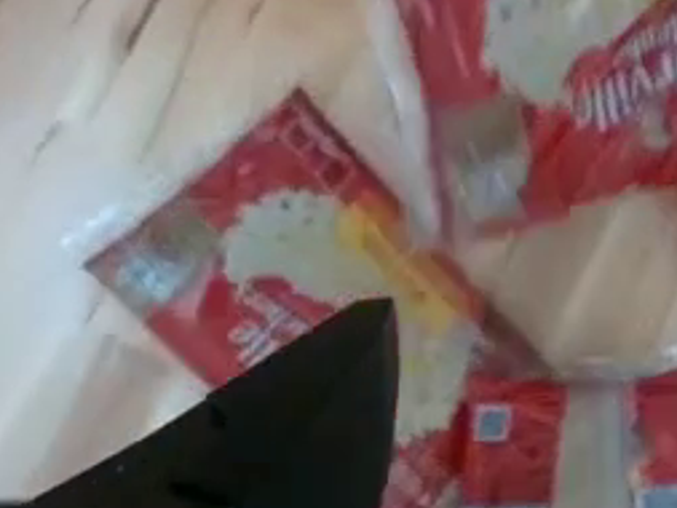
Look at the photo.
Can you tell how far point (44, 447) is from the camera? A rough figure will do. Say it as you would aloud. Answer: Thirty-seven centimetres.
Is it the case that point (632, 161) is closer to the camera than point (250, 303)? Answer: Yes.
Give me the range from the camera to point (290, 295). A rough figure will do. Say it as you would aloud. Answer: Thirty-six centimetres.
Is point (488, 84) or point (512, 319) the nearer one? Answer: Point (488, 84).
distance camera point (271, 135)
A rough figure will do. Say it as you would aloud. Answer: Thirty-seven centimetres.
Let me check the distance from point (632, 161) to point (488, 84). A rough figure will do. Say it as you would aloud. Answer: Six centimetres.
